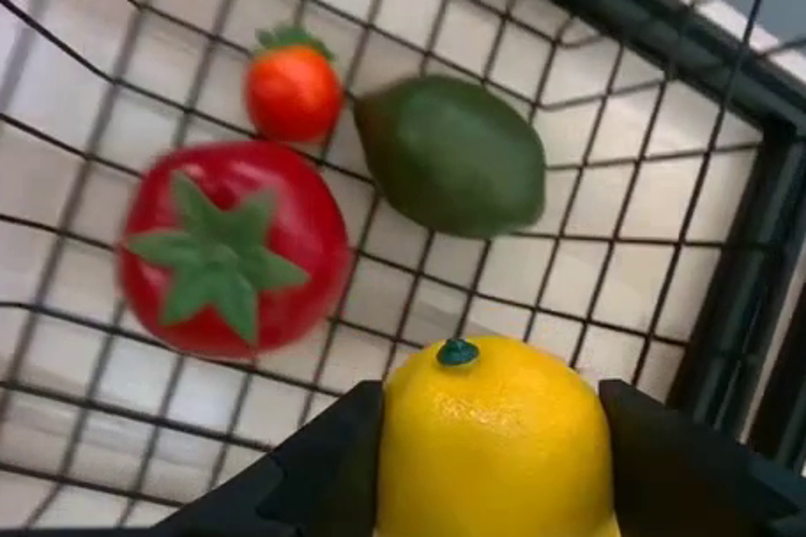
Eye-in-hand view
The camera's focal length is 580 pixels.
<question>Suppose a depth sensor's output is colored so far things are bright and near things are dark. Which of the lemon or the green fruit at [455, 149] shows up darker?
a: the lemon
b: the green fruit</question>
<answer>a: the lemon</answer>
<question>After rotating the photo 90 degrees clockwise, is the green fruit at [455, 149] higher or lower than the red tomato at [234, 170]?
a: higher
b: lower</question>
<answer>b: lower</answer>
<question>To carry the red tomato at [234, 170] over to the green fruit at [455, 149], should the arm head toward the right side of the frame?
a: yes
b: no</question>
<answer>a: yes</answer>
